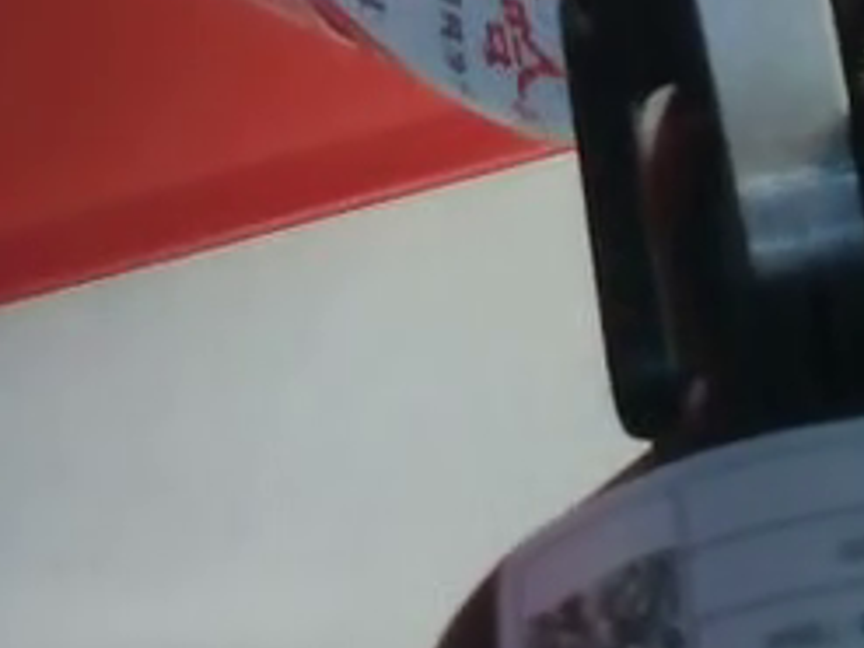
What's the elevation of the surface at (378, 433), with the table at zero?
0.0 cm.

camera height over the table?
36.7 cm.

